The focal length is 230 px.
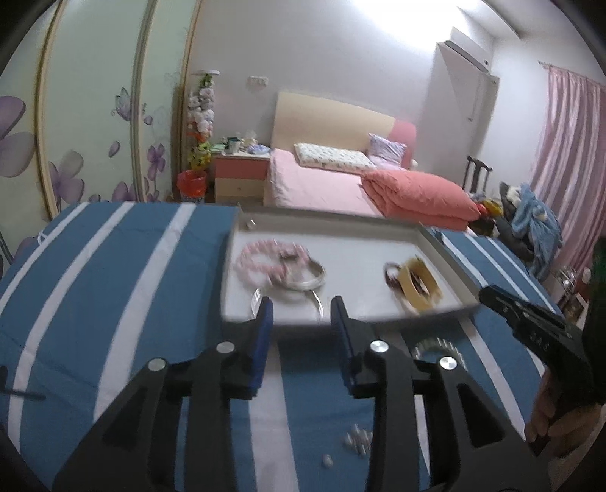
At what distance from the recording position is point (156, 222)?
0.319 m

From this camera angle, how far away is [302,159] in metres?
1.728

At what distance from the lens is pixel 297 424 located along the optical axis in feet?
0.451

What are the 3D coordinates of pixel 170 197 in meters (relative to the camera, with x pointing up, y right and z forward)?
(0.458, -1.211, 1.861)

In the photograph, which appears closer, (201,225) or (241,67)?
(201,225)

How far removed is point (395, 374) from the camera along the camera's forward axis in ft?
0.201

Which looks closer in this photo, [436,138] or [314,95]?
[314,95]

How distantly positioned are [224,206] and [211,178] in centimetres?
179.5

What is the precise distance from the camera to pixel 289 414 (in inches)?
5.65

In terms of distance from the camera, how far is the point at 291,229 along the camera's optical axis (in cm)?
35.4

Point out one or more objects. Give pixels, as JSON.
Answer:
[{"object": "silver bangle", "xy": [303, 285]}]

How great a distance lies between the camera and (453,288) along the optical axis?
0.993ft

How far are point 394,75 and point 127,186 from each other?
2.534 metres

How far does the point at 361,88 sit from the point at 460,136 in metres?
1.503

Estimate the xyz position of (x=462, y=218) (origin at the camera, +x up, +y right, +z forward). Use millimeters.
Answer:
(186, 1024, 1231)

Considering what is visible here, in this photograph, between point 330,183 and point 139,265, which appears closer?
point 139,265

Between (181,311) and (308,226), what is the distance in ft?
0.744

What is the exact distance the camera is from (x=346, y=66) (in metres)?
1.689
